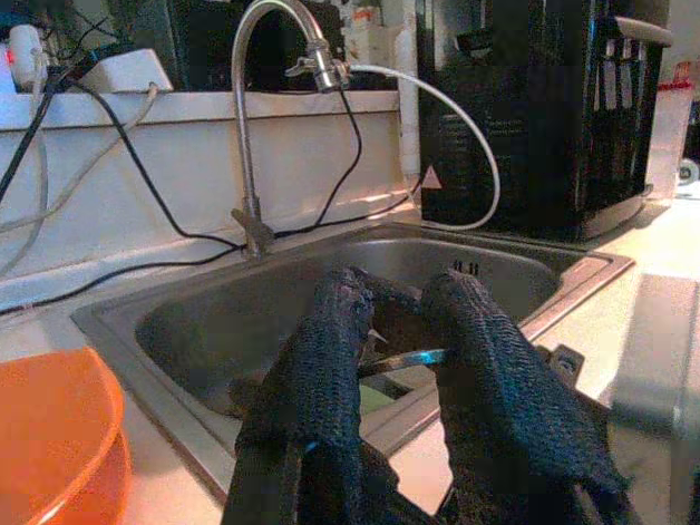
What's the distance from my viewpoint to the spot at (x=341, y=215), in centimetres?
84.3 centimetres.
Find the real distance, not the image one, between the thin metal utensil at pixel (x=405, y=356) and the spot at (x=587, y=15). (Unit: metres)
0.625 metres.
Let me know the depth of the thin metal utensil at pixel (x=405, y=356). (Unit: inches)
3.2 inches.
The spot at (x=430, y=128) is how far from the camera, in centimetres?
75.3 centimetres.
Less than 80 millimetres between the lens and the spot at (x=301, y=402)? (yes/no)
Yes.
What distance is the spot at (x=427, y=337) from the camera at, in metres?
0.094 metres.
